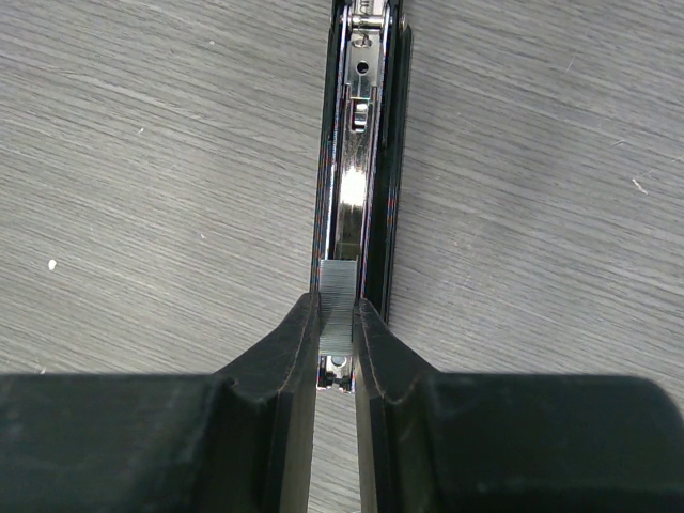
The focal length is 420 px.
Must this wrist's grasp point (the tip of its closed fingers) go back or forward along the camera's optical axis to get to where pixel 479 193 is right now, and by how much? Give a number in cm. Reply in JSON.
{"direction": "forward", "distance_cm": 2.2}

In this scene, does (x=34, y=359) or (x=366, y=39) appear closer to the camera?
(x=366, y=39)

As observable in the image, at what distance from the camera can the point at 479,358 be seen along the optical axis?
0.613ft

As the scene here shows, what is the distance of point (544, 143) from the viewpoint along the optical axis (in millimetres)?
163

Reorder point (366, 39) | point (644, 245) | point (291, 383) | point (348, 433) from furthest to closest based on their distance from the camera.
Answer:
1. point (348, 433)
2. point (644, 245)
3. point (366, 39)
4. point (291, 383)

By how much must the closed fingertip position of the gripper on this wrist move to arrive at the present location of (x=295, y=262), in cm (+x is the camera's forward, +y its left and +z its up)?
(3.9, 1.9, 1.5)

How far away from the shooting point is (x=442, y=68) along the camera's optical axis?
16.2cm

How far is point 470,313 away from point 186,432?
0.165 metres

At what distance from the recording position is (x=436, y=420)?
0.113 ft

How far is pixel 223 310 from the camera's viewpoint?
198 mm

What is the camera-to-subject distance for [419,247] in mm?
179

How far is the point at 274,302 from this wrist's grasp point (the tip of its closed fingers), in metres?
0.054

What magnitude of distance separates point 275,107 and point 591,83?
12.4cm

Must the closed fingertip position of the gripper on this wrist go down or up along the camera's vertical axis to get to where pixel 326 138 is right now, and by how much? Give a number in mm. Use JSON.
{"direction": "up", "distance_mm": 58}

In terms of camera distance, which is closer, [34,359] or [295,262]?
[295,262]

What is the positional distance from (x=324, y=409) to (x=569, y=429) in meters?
0.185

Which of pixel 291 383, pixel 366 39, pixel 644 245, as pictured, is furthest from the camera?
pixel 644 245

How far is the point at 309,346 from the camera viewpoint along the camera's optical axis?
101mm

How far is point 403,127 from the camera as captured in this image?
152 millimetres

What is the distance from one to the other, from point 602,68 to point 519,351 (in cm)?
11.7

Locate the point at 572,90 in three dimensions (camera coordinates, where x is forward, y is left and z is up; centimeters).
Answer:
(15.8, -8.7, 6.3)

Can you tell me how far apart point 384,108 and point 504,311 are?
0.101 m

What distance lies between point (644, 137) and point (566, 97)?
3.3 cm

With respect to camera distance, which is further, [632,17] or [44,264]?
[44,264]

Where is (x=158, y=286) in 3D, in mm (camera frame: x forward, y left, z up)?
(200, 89, -15)

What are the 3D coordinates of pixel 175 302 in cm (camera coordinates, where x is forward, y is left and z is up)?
(20.1, 8.1, -2.3)

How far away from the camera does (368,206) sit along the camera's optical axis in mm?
144
